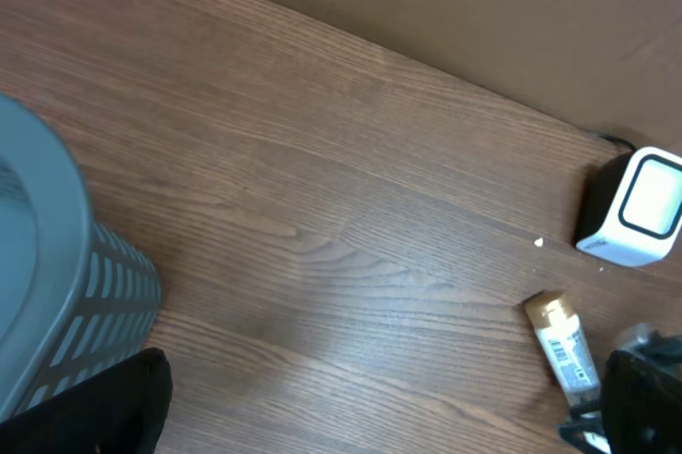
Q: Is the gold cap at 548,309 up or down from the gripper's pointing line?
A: Down
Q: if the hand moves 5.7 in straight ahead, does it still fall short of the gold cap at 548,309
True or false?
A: True
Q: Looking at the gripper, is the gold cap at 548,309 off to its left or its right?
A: Right
